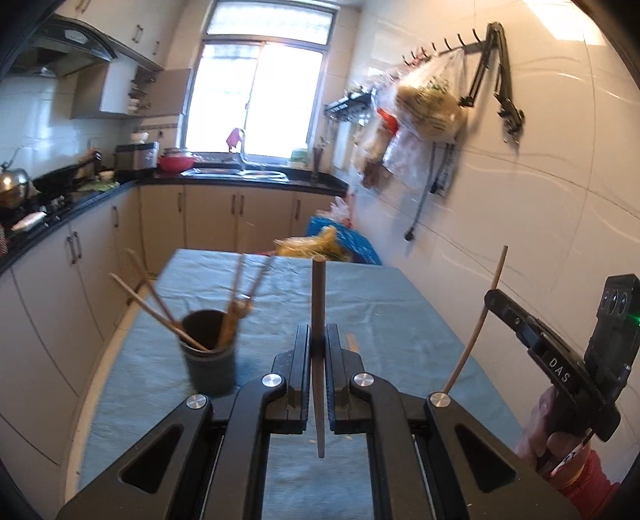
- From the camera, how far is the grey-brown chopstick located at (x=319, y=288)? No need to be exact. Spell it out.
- Ninety-eight millimetres
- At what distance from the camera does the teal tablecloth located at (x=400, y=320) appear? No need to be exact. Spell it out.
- Five hundred forty-seven millimetres
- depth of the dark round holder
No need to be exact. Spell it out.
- Two hundred fifty-three millimetres
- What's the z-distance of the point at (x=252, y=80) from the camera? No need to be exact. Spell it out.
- One thousand five hundred seventy-six millimetres
